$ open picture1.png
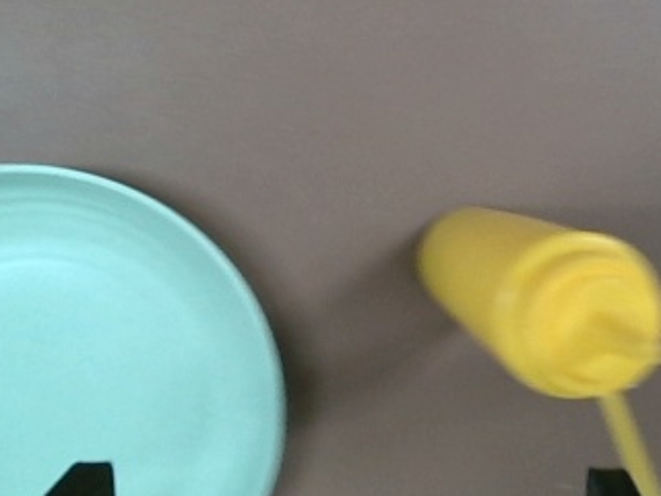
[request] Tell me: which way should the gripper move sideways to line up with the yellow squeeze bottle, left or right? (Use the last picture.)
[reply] right
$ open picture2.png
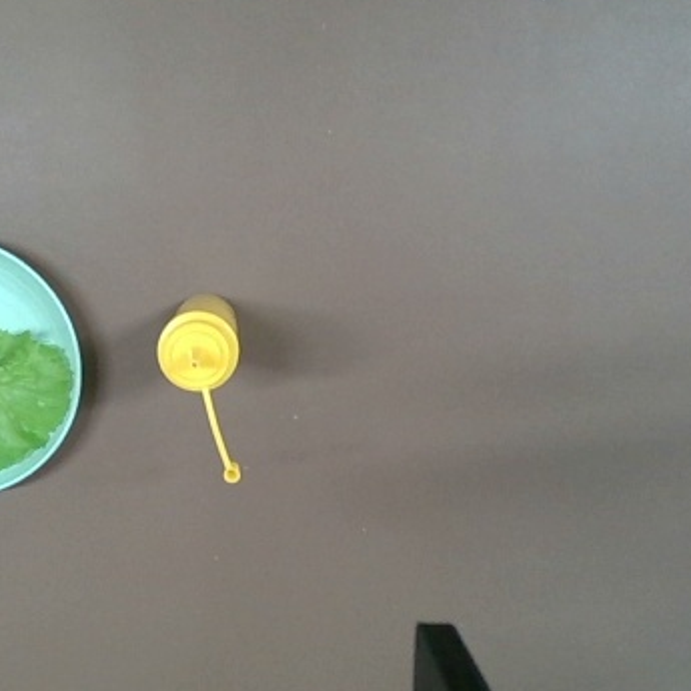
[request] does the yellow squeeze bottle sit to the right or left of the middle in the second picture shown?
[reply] left
